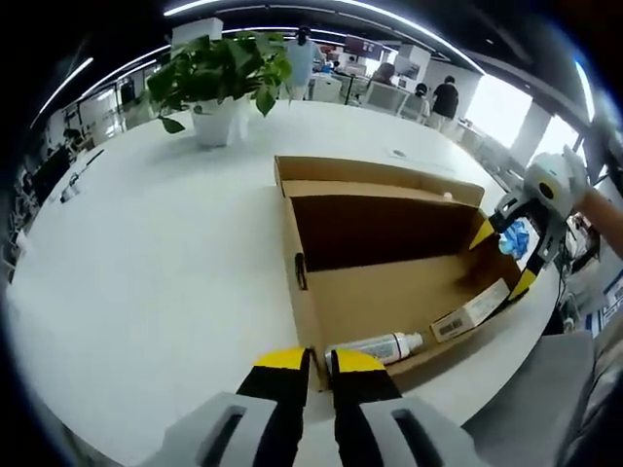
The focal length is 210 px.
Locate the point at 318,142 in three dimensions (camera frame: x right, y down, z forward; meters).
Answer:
(-0.006, -0.283, 0.464)

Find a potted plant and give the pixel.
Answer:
(220, 83)

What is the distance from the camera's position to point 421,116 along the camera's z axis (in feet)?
7.551

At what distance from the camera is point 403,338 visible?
0.570 feet

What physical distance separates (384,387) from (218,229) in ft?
0.869

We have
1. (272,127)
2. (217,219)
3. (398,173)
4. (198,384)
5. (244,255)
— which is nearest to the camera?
(198,384)

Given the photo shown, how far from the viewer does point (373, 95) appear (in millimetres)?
1673

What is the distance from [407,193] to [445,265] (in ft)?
0.490

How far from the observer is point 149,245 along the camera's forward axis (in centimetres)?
21.7

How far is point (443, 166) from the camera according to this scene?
1.815 ft

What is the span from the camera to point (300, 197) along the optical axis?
17.7 centimetres

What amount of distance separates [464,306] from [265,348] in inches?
7.97

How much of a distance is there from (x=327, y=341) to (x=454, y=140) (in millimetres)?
5075

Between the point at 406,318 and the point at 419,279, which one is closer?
the point at 406,318

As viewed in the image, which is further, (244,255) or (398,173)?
(398,173)

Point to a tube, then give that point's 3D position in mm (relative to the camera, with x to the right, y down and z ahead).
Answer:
(375,345), at (48, 81, 165)

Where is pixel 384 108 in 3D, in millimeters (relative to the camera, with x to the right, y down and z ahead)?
(685, -1594, 1749)

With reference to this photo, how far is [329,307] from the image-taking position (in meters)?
0.212

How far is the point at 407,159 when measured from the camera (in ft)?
1.660
